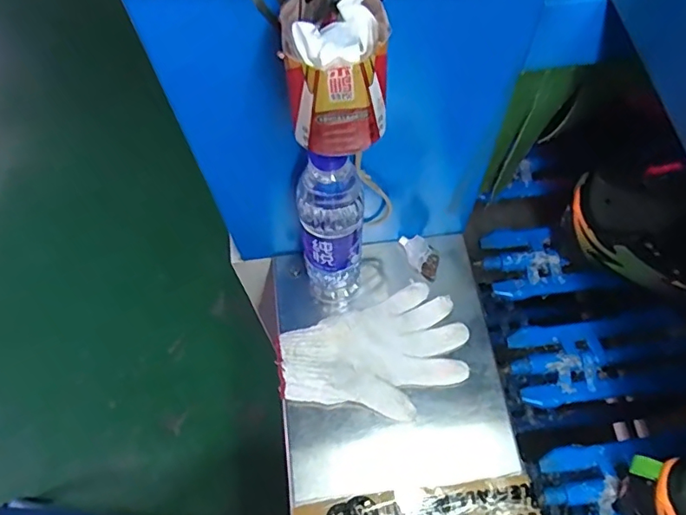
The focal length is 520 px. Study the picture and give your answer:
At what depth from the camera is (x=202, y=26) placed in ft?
1.280

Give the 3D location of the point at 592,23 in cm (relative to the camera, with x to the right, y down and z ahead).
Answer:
(18.3, -17.0, 39.5)

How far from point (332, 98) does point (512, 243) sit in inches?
16.32

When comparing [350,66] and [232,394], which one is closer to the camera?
[350,66]

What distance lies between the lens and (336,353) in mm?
558

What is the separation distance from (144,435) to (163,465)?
8.7 centimetres

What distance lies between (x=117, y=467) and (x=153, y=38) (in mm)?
1145

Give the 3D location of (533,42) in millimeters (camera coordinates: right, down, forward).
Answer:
(143, -160, 403)

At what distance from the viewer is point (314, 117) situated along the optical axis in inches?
13.58

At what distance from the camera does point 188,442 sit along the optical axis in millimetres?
1255

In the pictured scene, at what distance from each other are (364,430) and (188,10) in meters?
0.403

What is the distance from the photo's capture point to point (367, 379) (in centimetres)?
54.3

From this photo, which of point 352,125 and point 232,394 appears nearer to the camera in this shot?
point 352,125

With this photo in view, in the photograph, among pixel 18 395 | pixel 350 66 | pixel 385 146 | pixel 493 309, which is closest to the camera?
pixel 350 66

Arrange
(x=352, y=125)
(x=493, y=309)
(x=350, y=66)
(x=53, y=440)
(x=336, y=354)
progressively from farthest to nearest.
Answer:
(x=53, y=440) > (x=493, y=309) > (x=336, y=354) > (x=352, y=125) > (x=350, y=66)

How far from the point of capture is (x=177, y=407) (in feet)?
4.169

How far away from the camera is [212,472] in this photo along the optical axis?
122.7cm

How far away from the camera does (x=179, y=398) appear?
1275 mm

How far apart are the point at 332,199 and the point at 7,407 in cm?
138.8

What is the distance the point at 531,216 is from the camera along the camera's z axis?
0.780 meters

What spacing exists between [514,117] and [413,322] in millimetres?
237

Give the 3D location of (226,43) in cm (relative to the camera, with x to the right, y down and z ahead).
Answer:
(-9.0, -16.4, 41.8)

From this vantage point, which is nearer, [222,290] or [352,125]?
[352,125]
